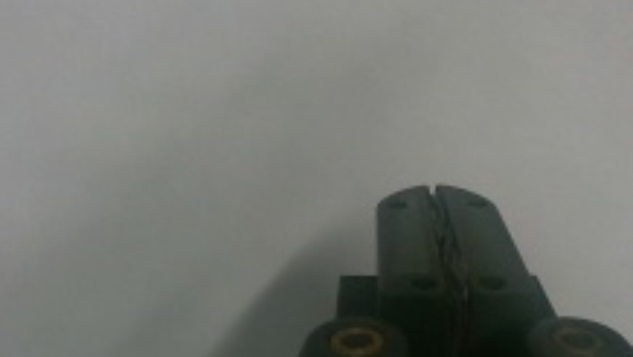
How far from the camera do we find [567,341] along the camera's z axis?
7.1cm

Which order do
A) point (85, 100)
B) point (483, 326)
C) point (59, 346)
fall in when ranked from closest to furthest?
point (483, 326) → point (59, 346) → point (85, 100)

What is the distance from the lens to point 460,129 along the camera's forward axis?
0.14 meters

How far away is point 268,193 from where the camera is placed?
133 millimetres

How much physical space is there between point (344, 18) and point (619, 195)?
0.07 meters

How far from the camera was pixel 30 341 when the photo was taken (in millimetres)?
120

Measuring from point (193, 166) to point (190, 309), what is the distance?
30mm

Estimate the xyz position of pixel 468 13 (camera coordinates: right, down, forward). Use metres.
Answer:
(0.037, -0.040, 0.152)

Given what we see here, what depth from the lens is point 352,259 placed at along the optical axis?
0.416 feet

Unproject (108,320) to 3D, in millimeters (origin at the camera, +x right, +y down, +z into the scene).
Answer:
(-39, 27, 122)

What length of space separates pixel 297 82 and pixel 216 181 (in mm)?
29

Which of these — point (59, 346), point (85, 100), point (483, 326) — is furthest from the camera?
point (85, 100)

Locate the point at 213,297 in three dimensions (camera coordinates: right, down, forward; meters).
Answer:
(-0.020, 0.023, 0.124)

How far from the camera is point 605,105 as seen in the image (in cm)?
14.2

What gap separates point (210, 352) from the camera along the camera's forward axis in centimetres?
11.9

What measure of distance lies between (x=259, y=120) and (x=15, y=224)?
53 millimetres

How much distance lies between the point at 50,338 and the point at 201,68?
64 millimetres

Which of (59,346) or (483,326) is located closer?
(483,326)

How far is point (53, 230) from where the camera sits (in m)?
0.13

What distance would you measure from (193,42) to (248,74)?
0.01 m

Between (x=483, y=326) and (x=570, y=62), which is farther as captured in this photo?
(x=570, y=62)

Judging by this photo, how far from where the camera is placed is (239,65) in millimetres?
145

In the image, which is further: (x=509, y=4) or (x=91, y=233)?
(x=509, y=4)
